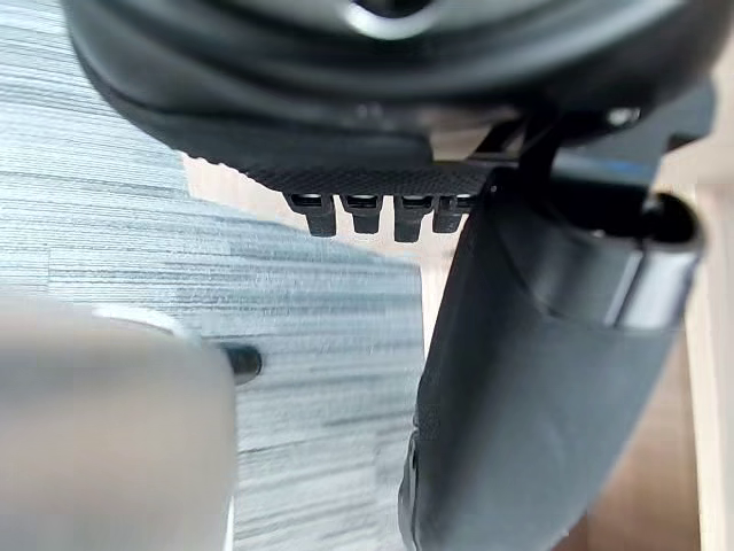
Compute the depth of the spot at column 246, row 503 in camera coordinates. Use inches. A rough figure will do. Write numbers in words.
Twenty-one inches.
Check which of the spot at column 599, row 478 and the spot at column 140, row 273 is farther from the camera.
The spot at column 140, row 273.
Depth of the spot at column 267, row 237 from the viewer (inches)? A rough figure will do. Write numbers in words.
Twenty-three inches.
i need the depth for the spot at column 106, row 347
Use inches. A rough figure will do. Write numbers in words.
Seven inches.
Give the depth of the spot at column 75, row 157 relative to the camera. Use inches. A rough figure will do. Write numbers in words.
Nineteen inches.
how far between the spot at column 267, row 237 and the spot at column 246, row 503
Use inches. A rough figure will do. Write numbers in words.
Seventeen inches.
